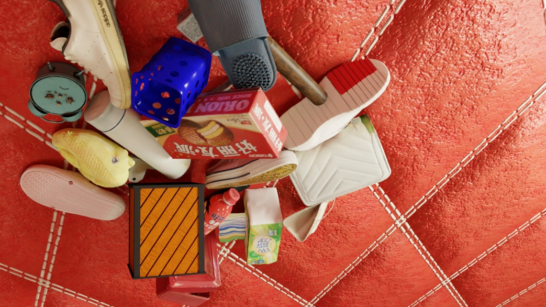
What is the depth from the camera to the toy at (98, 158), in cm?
91.3
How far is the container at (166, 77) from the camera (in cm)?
75.9
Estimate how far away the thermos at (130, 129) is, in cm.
89.8
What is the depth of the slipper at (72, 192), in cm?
99.7
